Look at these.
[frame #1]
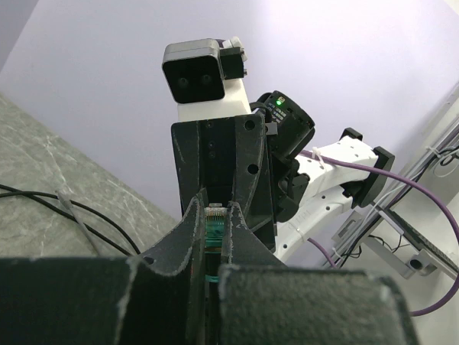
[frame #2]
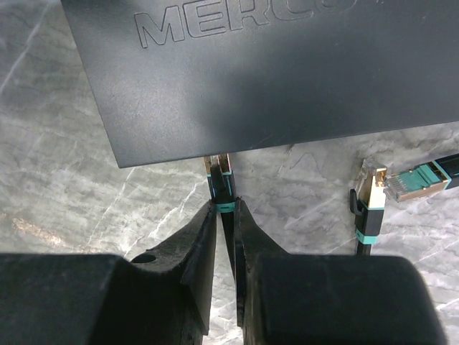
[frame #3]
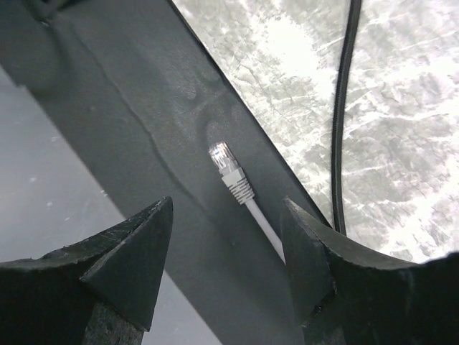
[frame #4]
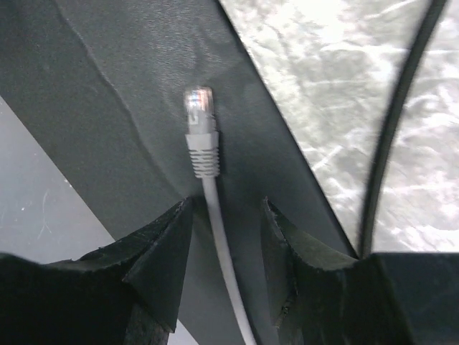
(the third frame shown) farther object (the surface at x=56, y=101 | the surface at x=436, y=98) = The surface at x=56, y=101
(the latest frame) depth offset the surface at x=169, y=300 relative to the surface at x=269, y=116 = -3.8 centimeters
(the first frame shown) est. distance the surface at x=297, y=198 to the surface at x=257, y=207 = 17.3 centimeters
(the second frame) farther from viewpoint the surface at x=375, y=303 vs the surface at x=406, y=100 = The surface at x=406, y=100
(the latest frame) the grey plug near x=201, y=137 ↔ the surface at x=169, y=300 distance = 7.3 centimeters
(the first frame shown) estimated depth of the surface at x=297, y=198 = 37.2 centimeters
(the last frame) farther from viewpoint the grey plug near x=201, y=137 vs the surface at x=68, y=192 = The surface at x=68, y=192
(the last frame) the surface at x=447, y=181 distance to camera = 13.9 centimeters
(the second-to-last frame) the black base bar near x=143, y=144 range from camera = 20.0 centimeters
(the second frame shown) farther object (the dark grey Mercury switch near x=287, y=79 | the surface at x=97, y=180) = The surface at x=97, y=180
